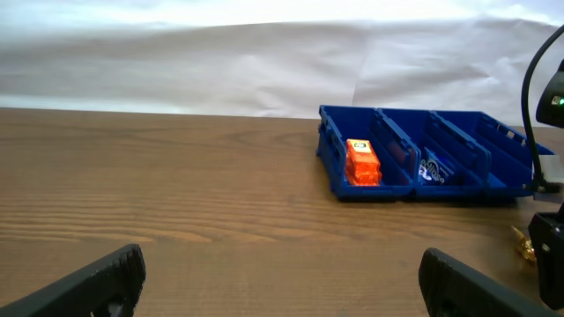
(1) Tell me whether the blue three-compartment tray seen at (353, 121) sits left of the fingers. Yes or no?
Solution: No.
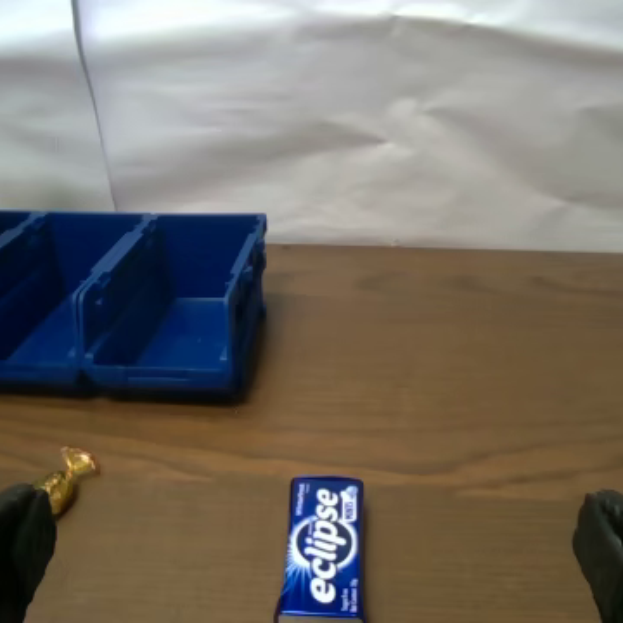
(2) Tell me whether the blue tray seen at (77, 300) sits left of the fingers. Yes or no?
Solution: Yes.
